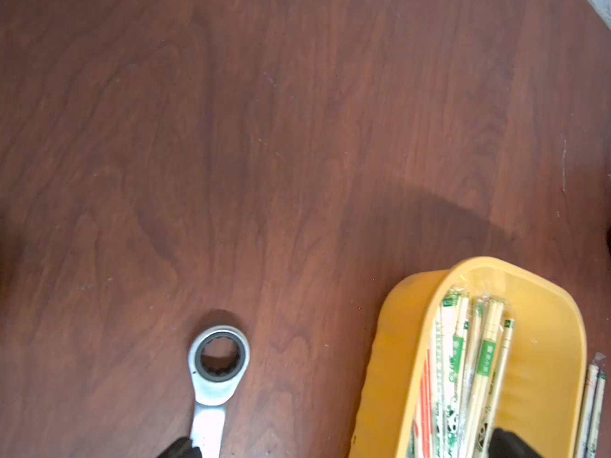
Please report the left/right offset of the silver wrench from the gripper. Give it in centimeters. left 7
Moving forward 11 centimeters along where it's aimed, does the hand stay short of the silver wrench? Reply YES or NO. NO.
